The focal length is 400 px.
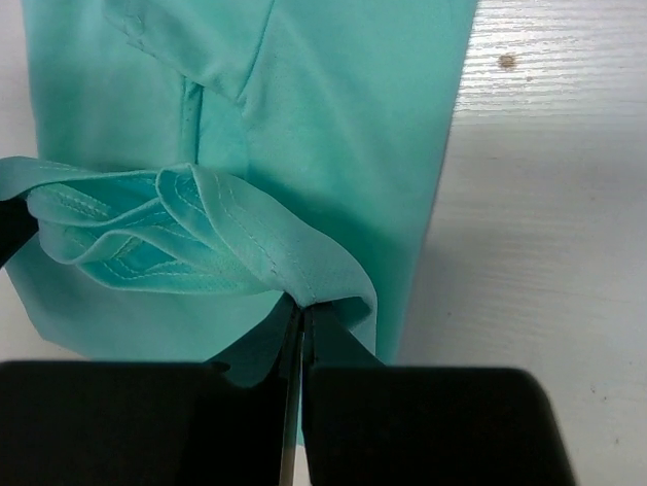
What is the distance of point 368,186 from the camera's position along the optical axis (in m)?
0.185

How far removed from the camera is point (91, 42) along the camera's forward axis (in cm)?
21.5

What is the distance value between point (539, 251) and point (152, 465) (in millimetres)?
182

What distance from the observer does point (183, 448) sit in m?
0.031

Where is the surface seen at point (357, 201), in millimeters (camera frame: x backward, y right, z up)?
(-189, 16, 19)

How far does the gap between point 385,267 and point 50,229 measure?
0.153 meters

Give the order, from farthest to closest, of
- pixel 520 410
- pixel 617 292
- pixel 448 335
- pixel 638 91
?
pixel 448 335 > pixel 617 292 > pixel 638 91 > pixel 520 410

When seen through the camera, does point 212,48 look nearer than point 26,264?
Yes

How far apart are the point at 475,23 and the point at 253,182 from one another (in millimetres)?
119

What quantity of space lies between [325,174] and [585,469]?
0.193 metres

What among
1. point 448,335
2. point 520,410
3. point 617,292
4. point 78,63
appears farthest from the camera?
point 78,63

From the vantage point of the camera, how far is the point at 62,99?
0.760ft

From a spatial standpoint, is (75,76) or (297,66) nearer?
(297,66)

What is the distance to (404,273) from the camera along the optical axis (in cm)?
19.5

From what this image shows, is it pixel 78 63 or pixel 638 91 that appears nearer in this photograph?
pixel 638 91

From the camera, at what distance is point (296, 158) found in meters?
0.192

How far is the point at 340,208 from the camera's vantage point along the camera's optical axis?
7.55 inches

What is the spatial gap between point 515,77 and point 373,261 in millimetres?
98

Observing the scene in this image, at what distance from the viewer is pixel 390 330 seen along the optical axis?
20.6 cm

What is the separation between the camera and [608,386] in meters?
0.181

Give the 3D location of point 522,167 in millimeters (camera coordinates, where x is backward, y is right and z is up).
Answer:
(-168, 83, 32)

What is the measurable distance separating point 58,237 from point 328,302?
0.132m

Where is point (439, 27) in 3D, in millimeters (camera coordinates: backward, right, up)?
(-161, 47, 87)
